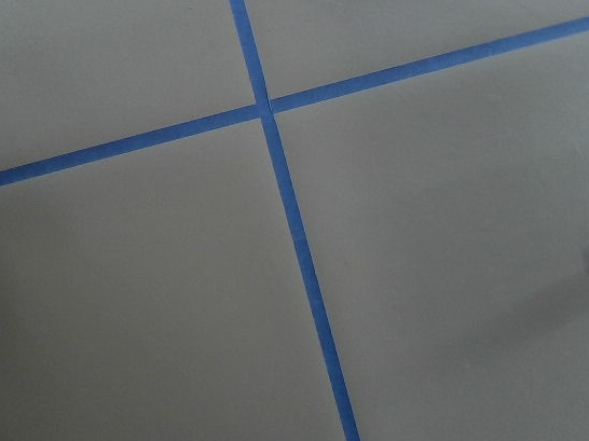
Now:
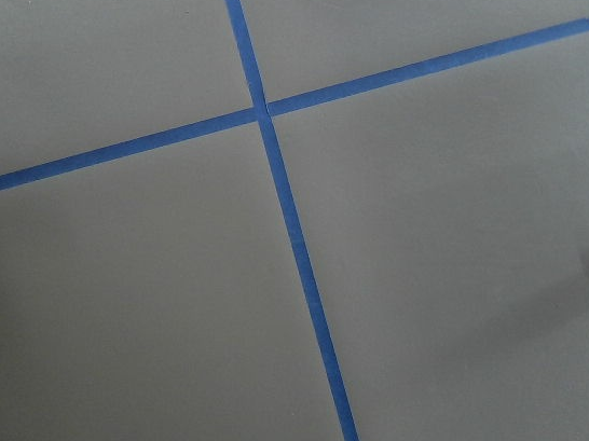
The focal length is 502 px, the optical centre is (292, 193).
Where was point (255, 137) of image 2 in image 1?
[257, 134]
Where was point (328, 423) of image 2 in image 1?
[329, 421]
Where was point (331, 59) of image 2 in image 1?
[334, 56]
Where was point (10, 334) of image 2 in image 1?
[10, 331]
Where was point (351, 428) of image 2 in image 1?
[351, 426]
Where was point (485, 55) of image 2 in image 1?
[489, 53]
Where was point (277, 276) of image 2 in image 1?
[279, 274]
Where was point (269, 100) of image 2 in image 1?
[271, 97]
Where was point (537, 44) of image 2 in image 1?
[541, 42]
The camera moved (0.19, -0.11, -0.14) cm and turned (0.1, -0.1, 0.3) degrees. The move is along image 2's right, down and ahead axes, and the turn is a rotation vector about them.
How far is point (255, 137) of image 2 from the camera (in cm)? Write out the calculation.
Match in image 1: (257, 134)
Lens distortion: small
Without the rotation = (257, 134) rotated by (-0.1, 0.1, -0.3) degrees = (258, 135)
Disparity in x = 258 - 255 = 3 px, too small to triangulate
Estimated depth ≈ 34.6 cm
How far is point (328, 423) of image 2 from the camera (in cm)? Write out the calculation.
Match in image 1: (329, 421)
Lens distortion: small
Without the rotation = (329, 421) rotated by (-0.1, 0.1, -0.3) degrees = (331, 422)
Disparity in x = 331 - 328 = 3 px, too small to triangulate
Estimated depth ≈ 35.6 cm
